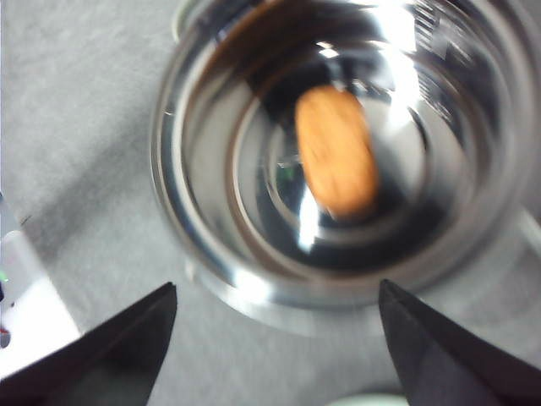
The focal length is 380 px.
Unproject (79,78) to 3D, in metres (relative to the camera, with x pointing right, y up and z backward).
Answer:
(-0.253, 0.157, -0.489)

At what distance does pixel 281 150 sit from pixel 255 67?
0.239 feet

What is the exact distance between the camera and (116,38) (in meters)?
0.484

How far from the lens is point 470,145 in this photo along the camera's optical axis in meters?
0.248

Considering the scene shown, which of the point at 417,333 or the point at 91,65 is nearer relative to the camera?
the point at 417,333

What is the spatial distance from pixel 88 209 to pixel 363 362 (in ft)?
1.100

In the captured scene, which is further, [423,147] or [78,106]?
[78,106]

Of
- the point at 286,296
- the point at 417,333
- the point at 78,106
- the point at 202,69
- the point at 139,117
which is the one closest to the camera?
the point at 417,333

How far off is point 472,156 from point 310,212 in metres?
0.126

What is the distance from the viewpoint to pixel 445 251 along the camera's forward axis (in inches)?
7.89

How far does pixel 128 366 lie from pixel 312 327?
128 mm

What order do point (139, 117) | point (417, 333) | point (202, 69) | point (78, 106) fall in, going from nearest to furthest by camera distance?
1. point (417, 333)
2. point (202, 69)
3. point (139, 117)
4. point (78, 106)

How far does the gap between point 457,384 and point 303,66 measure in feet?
0.921

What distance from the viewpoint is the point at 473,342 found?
85 millimetres

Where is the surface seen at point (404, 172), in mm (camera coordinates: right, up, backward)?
(101, 24, -307)

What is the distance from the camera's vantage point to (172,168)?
26.4 centimetres

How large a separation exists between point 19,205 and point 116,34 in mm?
246

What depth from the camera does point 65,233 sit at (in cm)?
44.1

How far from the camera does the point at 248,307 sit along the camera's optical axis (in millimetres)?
218

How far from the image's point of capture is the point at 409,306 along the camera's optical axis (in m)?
0.105

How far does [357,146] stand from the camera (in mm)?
258

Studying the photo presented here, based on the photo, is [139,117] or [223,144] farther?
[139,117]

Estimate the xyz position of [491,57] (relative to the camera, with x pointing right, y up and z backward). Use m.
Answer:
(0.119, 0.081, -0.214)
